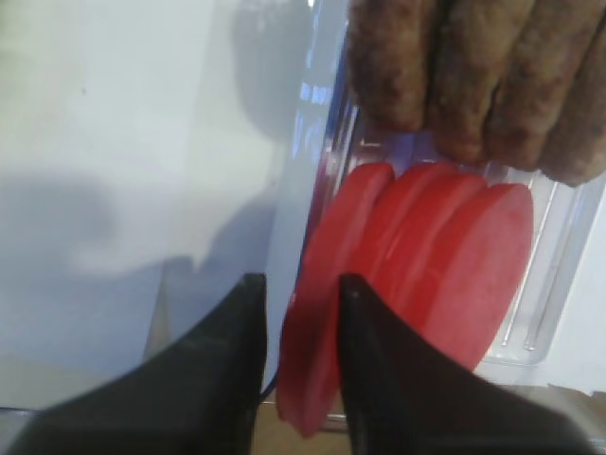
Input: Camera distance of point [40, 397] in cm? No need to be exact. Just the number.
Output: 18
Input: How far from the camera would you say point [184, 21] is in cm? No need to be exact. Just the number.
Output: 16
Input: How much distance separates the camera from point [368, 228] in cm? No need to be exact. Just the number.
Output: 12
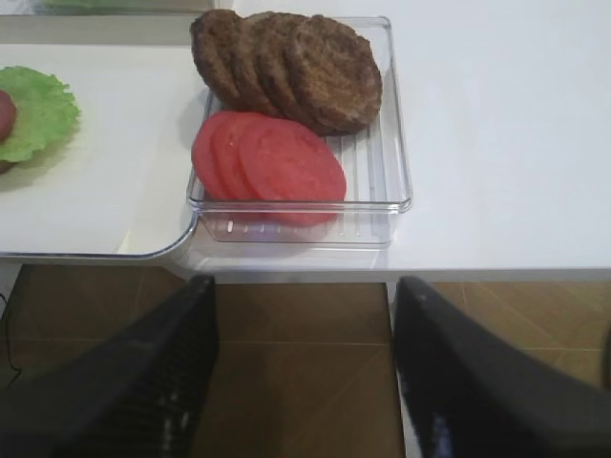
Input: Camera distance of point [548, 359] in cm? No need to be exact. Just the number.
Output: 102
Input: How far from the camera would you say point [296, 143] is in cm? No need to be exact. Just the number.
Output: 32
Input: How much distance separates the camera from point [72, 113] in cm? No need to be exact. Just the number.
Output: 36
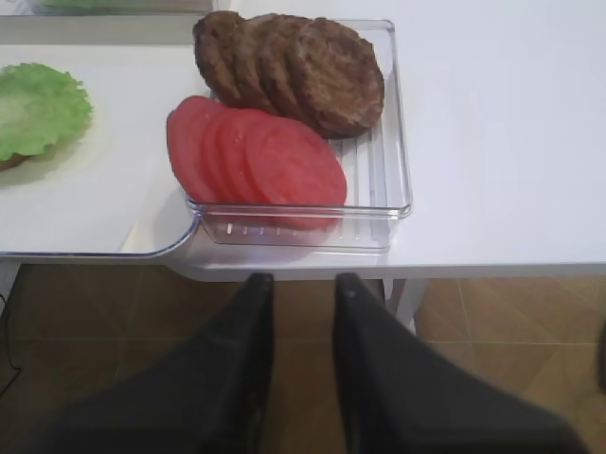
Input: Camera distance of point [456, 304] in cm? No need to be exact. Just the number.
Output: 110
Input: How far from the camera would you say point [457, 116] is in cm? No need to be exact. Just the number.
Output: 38
Input: How much distance separates the camera from point [496, 292] in cm? No need to be exact. Just the number.
Output: 112
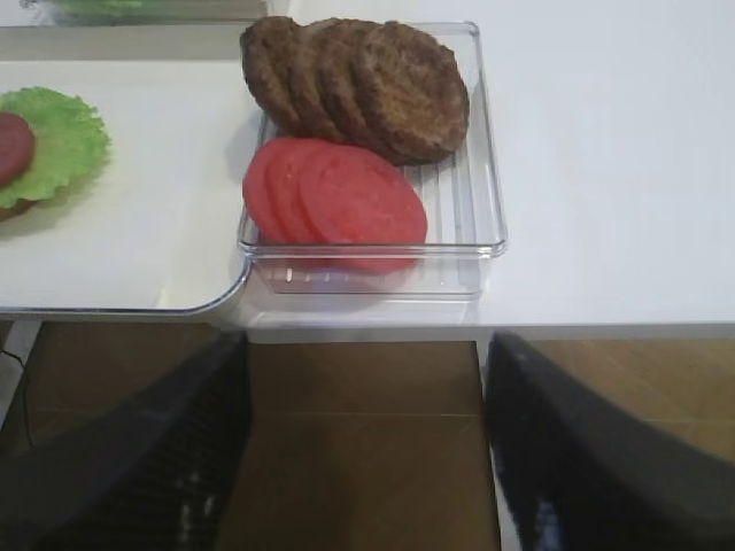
Input: Camera distance of point [39, 229] in cm? No need to be exact. Just the number.
Output: 34
Input: How far from the camera would you say point [314, 265] is in cm? No need to be exact. Just the number.
Output: 28
Input: How much distance separates the camera from point [85, 311] in cm? No need to be exact. Just the number.
Output: 29
